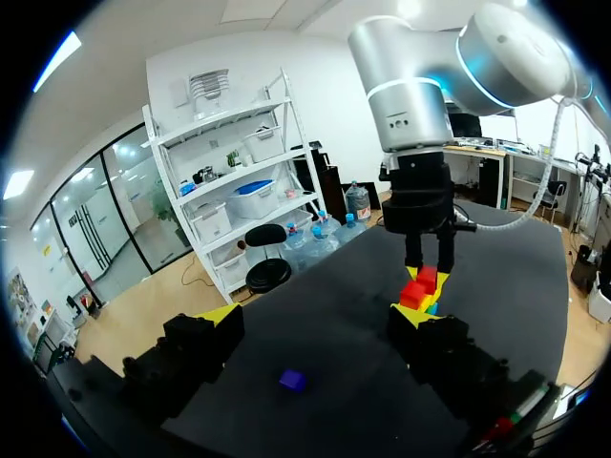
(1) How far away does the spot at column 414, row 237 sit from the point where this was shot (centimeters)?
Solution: 26.0 cm.
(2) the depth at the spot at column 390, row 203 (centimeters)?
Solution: 20.9 cm.
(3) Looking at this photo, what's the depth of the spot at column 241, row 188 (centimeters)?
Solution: 164.6 cm.
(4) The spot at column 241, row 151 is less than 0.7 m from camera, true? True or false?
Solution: False.
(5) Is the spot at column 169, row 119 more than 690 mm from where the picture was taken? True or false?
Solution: True.
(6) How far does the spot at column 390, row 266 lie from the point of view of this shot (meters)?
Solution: 0.476 m.
